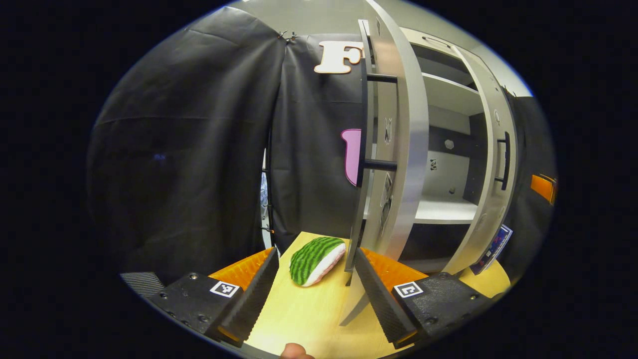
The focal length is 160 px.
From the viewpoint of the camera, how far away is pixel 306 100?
2.196 feet

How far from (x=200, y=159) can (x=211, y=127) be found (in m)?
0.129

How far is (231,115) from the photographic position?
1.578ft

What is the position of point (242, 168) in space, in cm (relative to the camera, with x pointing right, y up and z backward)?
(-30.7, 6.5, -59.8)

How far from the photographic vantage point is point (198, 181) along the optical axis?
426 millimetres

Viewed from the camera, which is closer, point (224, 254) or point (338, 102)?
point (224, 254)

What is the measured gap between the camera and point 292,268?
1.488 feet

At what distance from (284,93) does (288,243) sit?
880mm

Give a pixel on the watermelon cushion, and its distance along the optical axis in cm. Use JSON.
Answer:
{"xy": [316, 253], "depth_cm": 47.3}

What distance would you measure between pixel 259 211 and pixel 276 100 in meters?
0.618

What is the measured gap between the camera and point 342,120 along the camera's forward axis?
66.3cm

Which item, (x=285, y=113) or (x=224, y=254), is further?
(x=285, y=113)

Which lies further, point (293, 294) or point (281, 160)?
point (281, 160)

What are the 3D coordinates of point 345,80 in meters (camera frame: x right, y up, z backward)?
(0.127, 0.542, -0.598)

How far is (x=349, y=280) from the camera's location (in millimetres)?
436

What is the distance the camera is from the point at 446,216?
0.312m

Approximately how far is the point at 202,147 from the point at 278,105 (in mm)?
413

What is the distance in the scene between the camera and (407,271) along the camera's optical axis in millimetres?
84
